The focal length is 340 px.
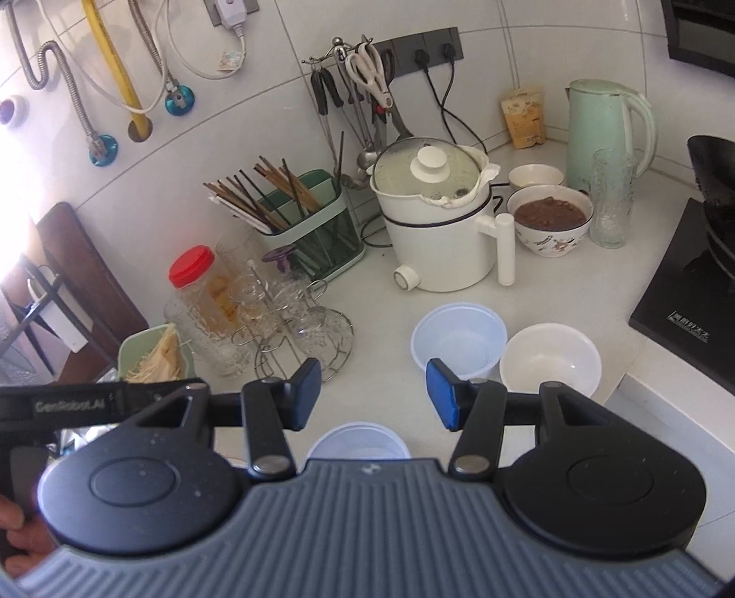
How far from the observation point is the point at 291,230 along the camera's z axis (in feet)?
1.774

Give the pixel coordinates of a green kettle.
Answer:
[607,124]

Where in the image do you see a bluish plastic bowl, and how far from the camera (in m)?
(458, 339), 0.451 m

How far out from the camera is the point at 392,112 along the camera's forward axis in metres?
0.545

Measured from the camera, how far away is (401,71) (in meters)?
0.627

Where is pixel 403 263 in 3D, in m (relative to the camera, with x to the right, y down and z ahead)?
(0.047, -0.028, 0.525)

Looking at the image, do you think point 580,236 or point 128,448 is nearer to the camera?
point 128,448

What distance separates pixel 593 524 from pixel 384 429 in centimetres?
32.6

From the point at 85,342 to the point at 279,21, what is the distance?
2.060 ft

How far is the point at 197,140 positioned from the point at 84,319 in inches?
13.85

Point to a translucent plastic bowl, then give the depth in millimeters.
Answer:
(359,443), 366 millimeters

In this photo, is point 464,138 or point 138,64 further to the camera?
point 464,138

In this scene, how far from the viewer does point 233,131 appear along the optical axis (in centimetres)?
52.2

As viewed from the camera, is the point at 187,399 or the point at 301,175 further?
the point at 301,175

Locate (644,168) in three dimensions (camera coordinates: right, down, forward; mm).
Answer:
(517, -215, 465)

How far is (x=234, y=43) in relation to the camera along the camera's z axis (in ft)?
1.446

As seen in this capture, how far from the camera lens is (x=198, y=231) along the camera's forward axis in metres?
0.559

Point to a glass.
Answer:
[613, 203]

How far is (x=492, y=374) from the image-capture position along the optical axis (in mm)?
388

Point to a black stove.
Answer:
(689, 285)

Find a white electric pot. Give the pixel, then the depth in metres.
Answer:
(437, 216), 0.429 metres

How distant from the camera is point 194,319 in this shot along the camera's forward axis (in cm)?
49.2

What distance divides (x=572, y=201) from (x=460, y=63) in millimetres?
457
